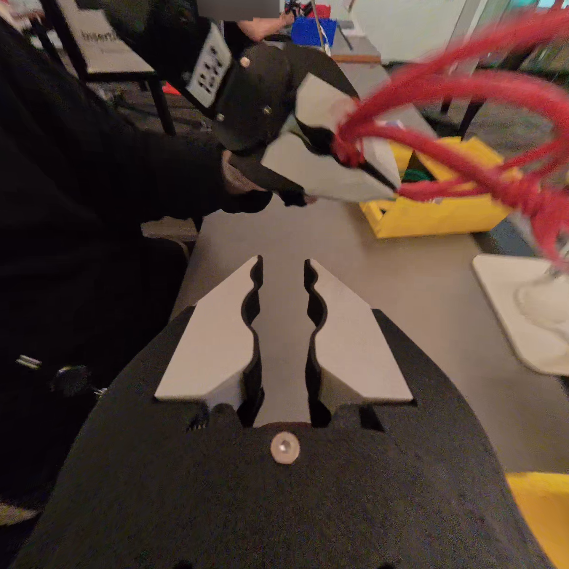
The vector from the yellow bin located at (431, 215) to the grey table located at (369, 277) has a length of 0.172 metres.
The camera sees the white board located at (505, 308) at a depth of 0.402 metres.
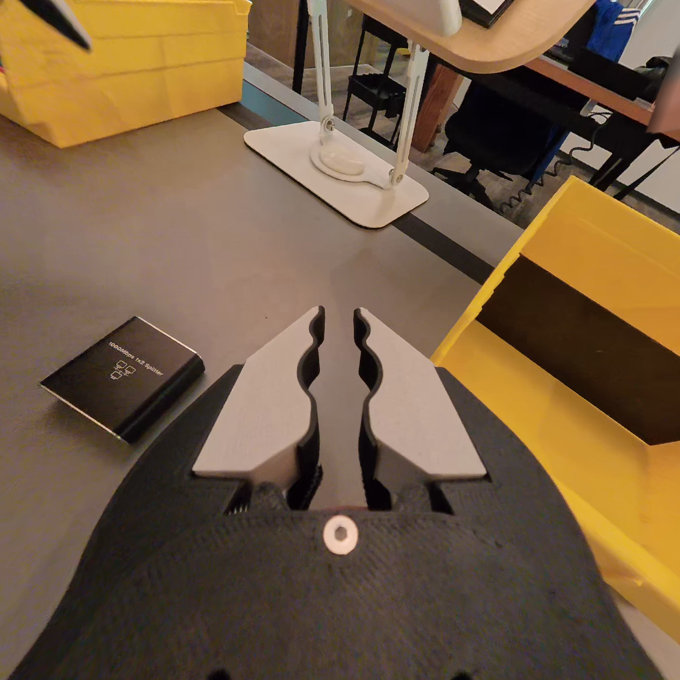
The vector from point (518, 149) to the grey table located at (184, 239) has a length of 1.875 metres.
The camera sees the switch located at (123, 379) at a depth of 0.155 metres.
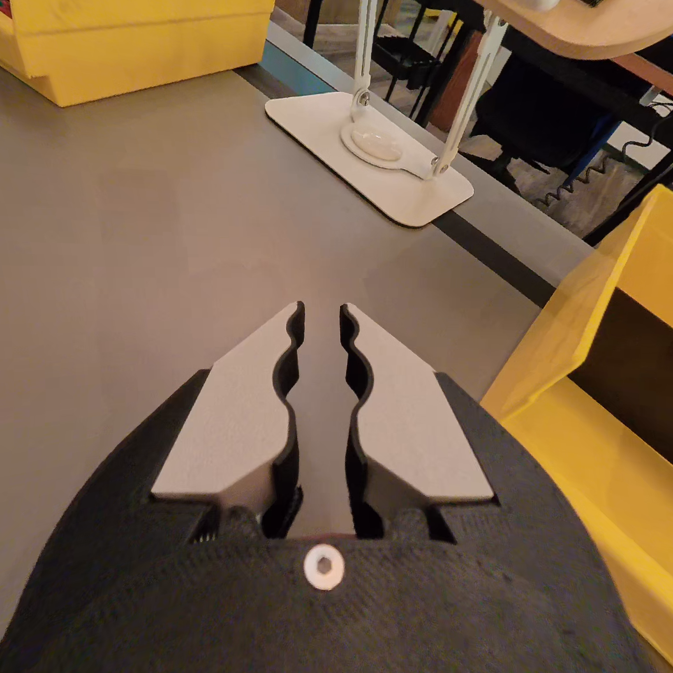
The vector from the grey table located at (99, 223) to the white stand located at (377, 160) has a length of 0.277 metres.
The camera sees point (238, 164) at a depth of 0.298 metres.
